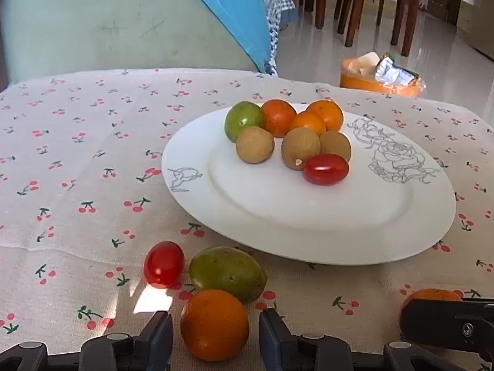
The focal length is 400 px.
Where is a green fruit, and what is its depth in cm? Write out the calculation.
Pixel: (228, 273)
Edge pixels: (189, 261), (266, 284)
Apparent span = √((266 − 189)² + (284 − 261)²) = 80 px
Real span ≈ 3.7 cm
Distance = focal length × real span / apparent span = 400 × 3.7 / 80 = 18.5 cm
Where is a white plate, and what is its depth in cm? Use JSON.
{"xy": [325, 222], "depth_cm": 22.8}
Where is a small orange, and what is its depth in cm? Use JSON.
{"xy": [215, 325], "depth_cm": 15.4}
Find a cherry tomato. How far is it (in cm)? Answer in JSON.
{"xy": [164, 264], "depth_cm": 19.0}
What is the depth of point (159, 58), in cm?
42.8
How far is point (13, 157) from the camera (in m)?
0.291
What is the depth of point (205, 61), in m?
0.427
